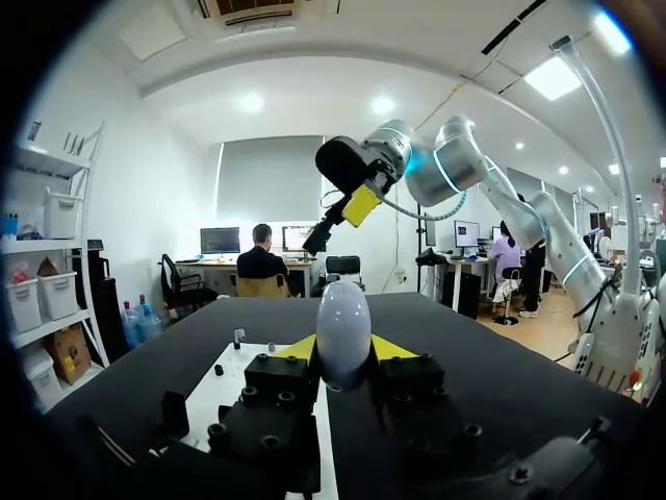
Quick one: the spot at pixel (405, 150) nearer the lens than the spot at pixel (176, 218)? Answer yes or no.
Yes

Quick one: the spot at pixel (394, 215) nearer the lens than the spot at pixel (286, 276)? Answer yes or no.
No

Quick one: the spot at pixel (206, 364) nearer the lens than the spot at pixel (400, 188)? Answer yes or no.
Yes

How far are the spot at pixel (176, 218) and the spot at pixel (395, 263) from each other, in feet?
Around 10 feet, point to point.

Could you estimate how far the spot at pixel (395, 263) is from the camera, in feet?
Approximately 10 feet.

